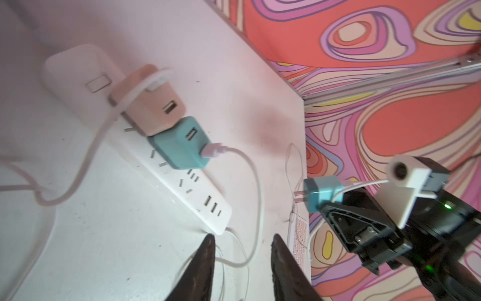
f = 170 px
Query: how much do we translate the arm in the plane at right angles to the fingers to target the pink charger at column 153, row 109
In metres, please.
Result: left by 0.065; up by 0.055
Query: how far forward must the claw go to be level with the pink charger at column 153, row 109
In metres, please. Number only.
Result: 0.061
